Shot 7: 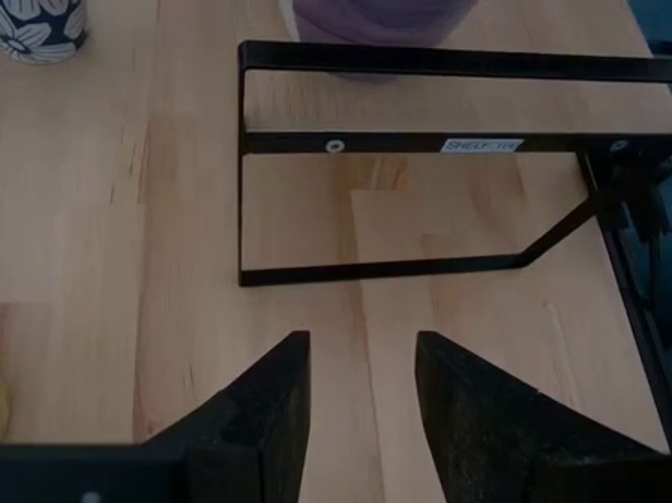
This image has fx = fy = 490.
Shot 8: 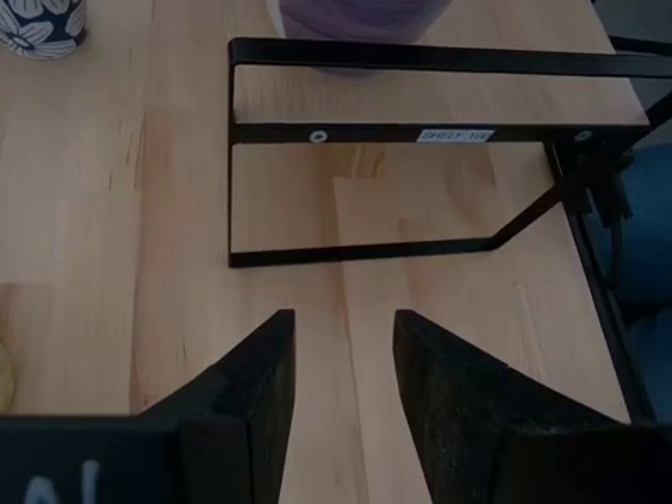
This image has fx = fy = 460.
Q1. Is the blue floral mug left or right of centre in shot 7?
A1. left

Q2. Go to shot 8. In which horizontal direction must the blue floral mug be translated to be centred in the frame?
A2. right

